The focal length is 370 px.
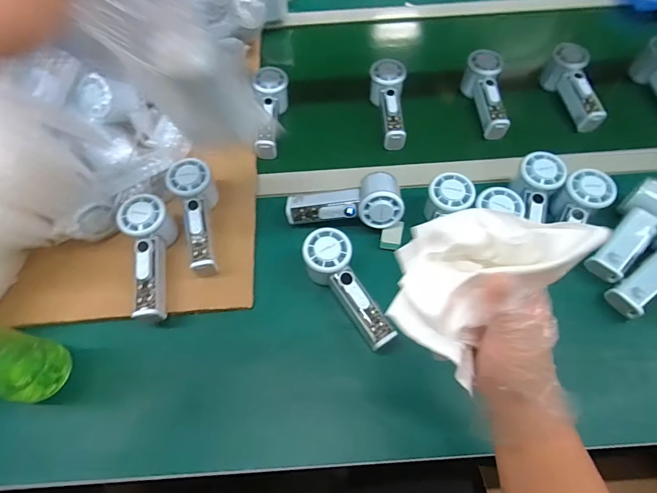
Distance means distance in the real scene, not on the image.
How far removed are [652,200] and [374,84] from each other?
41.6cm

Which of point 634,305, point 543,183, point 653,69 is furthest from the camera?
point 653,69

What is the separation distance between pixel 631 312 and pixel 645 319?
1.4 centimetres

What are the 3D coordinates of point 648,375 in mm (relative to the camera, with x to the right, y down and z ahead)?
(358, 145, 418)

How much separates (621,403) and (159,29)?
84.8 cm

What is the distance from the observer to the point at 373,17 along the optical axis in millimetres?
771

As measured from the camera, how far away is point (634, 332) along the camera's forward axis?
430mm

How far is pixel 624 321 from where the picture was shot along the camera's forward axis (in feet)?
1.455

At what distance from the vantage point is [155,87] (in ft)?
2.181

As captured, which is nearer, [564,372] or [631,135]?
[564,372]

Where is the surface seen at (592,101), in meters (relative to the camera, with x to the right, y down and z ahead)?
(0.405, -0.223, 0.573)

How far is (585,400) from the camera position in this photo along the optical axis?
47.7 centimetres

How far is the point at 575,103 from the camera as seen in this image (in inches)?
23.18

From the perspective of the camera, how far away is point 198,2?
0.624 metres

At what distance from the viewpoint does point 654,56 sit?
61.6 centimetres

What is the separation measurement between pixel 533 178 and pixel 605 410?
0.297m

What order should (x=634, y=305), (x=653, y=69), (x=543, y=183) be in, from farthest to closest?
(x=653, y=69) > (x=543, y=183) > (x=634, y=305)

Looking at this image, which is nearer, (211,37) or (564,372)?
(564,372)

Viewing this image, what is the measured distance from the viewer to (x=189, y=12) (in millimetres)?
631

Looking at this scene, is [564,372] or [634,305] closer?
[634,305]

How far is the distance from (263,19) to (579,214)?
0.644m

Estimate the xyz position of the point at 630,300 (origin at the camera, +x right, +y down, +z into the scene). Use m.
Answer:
(0.339, 0.060, 0.419)

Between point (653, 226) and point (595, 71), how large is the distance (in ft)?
1.407
